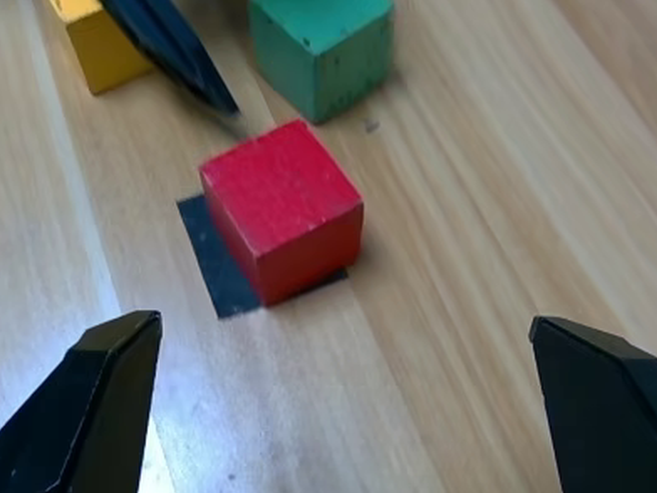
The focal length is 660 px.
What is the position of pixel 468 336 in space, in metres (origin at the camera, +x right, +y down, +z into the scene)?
(0.048, 0.031, 0.230)

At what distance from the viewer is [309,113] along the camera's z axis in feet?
0.894

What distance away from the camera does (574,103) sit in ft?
0.931

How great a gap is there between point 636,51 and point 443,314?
0.508 ft

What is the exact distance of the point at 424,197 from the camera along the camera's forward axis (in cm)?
26.0

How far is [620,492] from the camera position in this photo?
94 millimetres

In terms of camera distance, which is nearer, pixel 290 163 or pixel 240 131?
pixel 290 163

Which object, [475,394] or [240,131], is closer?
[475,394]

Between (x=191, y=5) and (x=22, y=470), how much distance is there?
0.271 metres

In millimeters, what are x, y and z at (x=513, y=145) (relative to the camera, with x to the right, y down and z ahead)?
(73, -40, 272)

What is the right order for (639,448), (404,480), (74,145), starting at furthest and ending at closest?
1. (74,145)
2. (404,480)
3. (639,448)

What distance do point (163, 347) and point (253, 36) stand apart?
13.2 cm

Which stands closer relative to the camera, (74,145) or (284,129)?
(284,129)

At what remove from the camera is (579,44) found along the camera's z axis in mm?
300

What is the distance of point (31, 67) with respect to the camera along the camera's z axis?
290mm

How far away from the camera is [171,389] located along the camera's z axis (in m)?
0.219

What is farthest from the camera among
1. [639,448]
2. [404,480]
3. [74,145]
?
[74,145]

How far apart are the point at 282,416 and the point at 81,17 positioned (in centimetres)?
16.6

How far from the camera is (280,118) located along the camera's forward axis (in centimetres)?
27.8

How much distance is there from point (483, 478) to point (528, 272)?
0.254 ft

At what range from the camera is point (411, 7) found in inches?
12.29

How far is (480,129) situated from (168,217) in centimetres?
13.0

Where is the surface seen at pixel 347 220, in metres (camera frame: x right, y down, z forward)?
(0.006, -0.008, 0.217)
